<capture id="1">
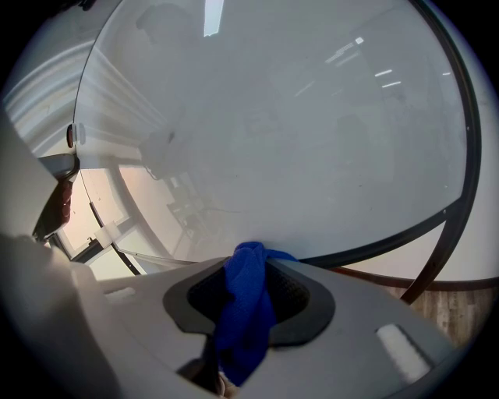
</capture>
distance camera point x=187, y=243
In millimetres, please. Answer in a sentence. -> The distance from the camera to point x=187, y=243 comes out to 136 mm.
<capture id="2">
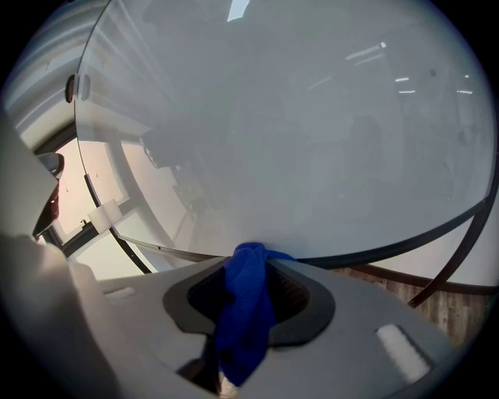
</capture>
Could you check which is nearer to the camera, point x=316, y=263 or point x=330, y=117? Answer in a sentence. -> Of point x=316, y=263 and point x=330, y=117, the camera is closer to point x=330, y=117.
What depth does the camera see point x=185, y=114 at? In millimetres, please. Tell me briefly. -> From the lens, point x=185, y=114 is about 66 mm away.
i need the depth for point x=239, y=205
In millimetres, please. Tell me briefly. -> Along the camera's viewing axis, point x=239, y=205 is 89 mm out.
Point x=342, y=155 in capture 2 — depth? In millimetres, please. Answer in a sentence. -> Point x=342, y=155 in capture 2 appears at a camera distance of 56 mm.
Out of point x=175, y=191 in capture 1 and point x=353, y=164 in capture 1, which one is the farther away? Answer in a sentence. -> Out of point x=175, y=191 in capture 1 and point x=353, y=164 in capture 1, the one further from the camera is point x=175, y=191 in capture 1.
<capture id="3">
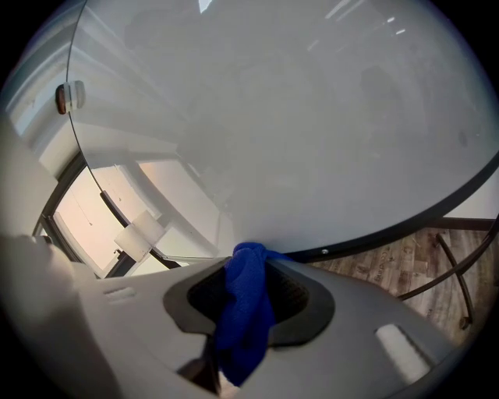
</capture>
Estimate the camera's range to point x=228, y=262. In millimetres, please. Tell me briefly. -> Point x=228, y=262 has a depth from the camera of 91 mm.
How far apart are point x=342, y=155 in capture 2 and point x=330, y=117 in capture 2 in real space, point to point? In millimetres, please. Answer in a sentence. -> From point x=342, y=155 in capture 2 to point x=330, y=117 in capture 2 it is 22 mm.
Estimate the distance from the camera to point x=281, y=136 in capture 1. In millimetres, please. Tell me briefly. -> Point x=281, y=136 in capture 1 is at a depth of 66 mm.
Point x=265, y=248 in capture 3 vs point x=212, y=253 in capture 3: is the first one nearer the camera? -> yes
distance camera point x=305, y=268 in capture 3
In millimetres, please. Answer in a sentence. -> Relative to the camera, point x=305, y=268 in capture 3 sits at a depth of 78 mm.
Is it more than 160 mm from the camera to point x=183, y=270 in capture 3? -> no
